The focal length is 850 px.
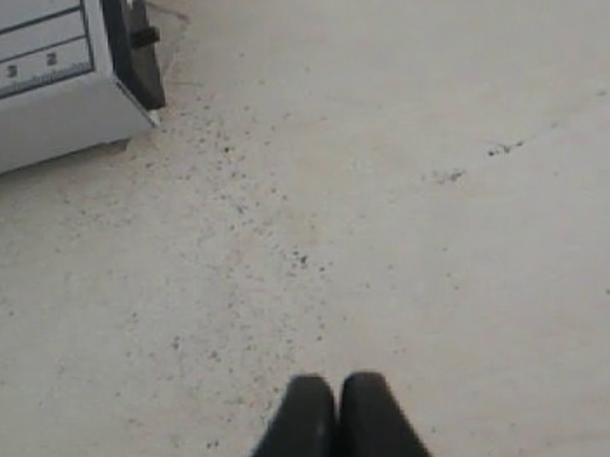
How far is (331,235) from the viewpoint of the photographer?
0.218 meters

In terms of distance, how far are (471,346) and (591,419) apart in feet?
0.102

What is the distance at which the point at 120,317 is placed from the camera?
22.4 centimetres

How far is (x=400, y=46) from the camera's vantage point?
0.753ft

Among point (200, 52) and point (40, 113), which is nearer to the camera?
point (40, 113)

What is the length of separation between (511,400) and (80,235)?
120 mm

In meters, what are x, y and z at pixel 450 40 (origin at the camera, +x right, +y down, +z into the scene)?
(0.039, -0.050, 0.227)

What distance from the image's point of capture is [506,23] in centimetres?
22.5

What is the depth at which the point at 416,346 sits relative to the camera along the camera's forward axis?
0.675 feet

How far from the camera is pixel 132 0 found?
0.223m

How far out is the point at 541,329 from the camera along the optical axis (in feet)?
0.659

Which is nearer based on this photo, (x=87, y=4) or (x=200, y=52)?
(x=87, y=4)

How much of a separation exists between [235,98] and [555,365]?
0.109 m

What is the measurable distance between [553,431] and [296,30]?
0.410ft

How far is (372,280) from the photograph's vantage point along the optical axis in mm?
213

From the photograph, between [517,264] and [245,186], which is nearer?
[517,264]

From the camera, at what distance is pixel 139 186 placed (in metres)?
0.234

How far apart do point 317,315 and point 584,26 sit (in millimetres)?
102

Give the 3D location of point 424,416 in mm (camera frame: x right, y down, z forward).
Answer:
(28, 44, 201)

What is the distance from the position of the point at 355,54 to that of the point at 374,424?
0.490ft

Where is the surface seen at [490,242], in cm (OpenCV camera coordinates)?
(4.6, 0.3, 20.9)
